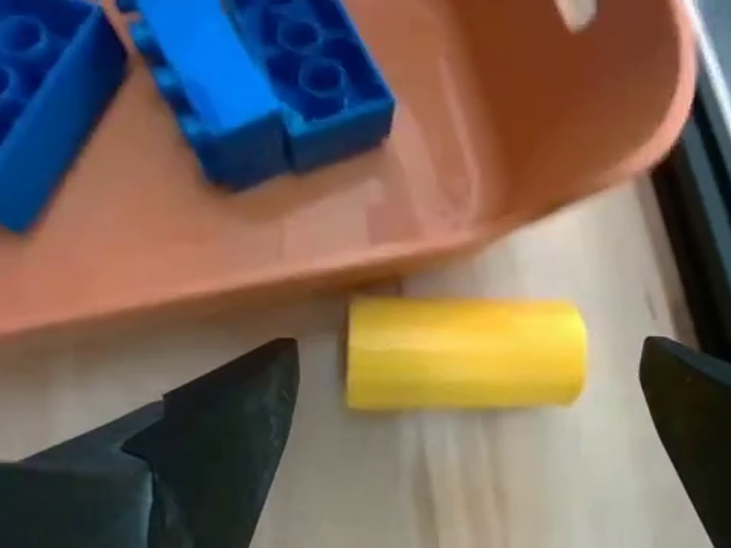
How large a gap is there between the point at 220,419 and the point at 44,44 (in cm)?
12.6

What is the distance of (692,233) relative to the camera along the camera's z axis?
0.167m

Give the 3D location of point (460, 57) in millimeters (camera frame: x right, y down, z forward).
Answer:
(36, -81, 181)

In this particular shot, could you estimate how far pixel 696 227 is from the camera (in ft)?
0.536

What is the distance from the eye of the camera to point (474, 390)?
0.424 ft

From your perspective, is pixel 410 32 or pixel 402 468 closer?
pixel 402 468

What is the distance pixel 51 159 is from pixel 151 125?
0.031 meters

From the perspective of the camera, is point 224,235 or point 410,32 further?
point 410,32

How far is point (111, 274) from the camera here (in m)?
0.151

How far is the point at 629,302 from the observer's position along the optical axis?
16.4cm

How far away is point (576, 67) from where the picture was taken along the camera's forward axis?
0.123 meters

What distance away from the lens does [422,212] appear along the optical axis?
0.529 ft

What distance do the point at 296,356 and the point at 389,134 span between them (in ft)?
0.301

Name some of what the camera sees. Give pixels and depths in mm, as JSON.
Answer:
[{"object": "yellow block", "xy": [463, 353], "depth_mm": 127}]

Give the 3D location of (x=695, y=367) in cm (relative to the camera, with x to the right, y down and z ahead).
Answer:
(6.0, 1.7, 8.3)

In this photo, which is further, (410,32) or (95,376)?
(410,32)

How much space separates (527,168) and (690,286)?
0.080 meters

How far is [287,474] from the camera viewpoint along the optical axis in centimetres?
14.2
